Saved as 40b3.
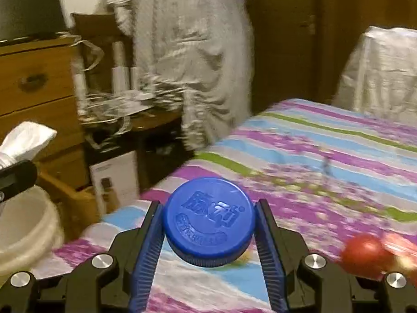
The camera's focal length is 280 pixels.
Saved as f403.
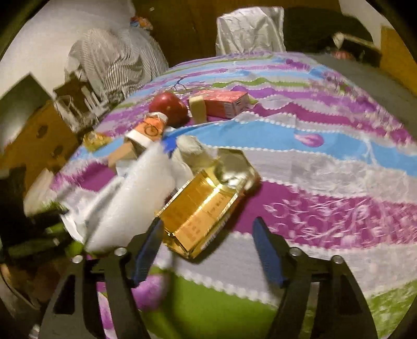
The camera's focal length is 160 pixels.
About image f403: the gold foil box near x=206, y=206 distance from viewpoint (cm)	13.1
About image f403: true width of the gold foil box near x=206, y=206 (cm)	4.5
